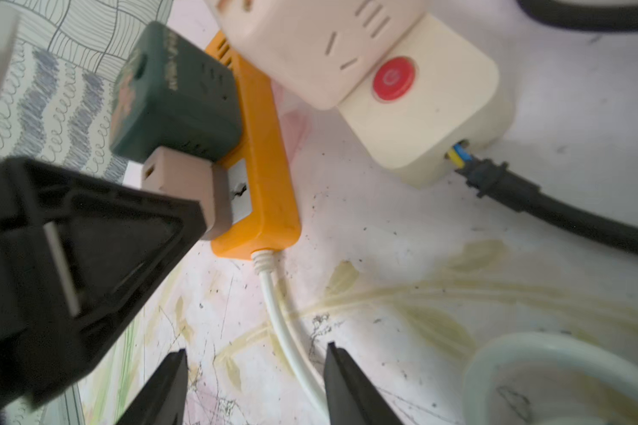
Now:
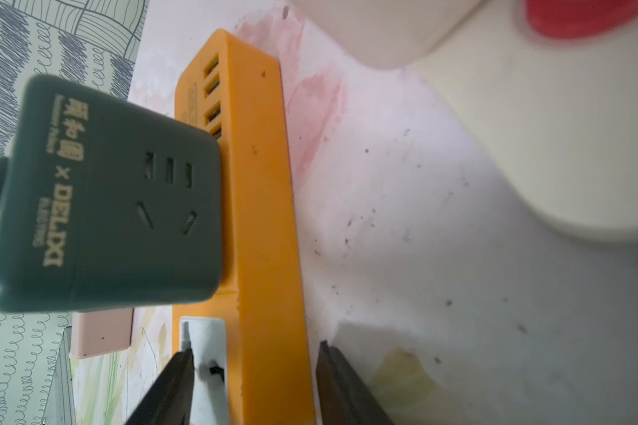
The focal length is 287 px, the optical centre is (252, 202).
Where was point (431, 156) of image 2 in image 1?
[355, 154]
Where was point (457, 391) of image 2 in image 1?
[369, 272]
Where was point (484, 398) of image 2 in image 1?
[381, 271]
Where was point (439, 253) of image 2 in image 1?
[360, 204]
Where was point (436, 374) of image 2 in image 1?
[360, 266]
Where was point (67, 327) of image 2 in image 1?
hidden
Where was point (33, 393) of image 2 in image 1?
hidden
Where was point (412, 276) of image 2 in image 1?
[348, 219]
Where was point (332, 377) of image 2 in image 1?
on the gripper
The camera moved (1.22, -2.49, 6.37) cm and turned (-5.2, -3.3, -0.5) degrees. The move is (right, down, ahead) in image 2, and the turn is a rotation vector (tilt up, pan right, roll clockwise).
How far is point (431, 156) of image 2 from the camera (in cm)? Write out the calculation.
In image 1: (355, 154)
Lens distortion: small
With the camera's turn undone = (355, 154) rotated by (5.2, 3.3, 0.5) degrees = (377, 126)
Shift in x = 377 - 431 = -54 px
Pixels from centre = 377 - 252 = 125 px
Depth = (focal length * move right - pixels from centre * move ahead) / shift = (287 * 1.22 - 125 * 6.37) / (-54) = (350.14 - 796.25) / (-54) = -446.11 / (-54) = 8.3 cm
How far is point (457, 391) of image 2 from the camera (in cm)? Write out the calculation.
In image 1: (369, 272)
Lens distortion: small, but non-square pixels can throw off triangulation
Depth by eye ≈ 7.2 cm
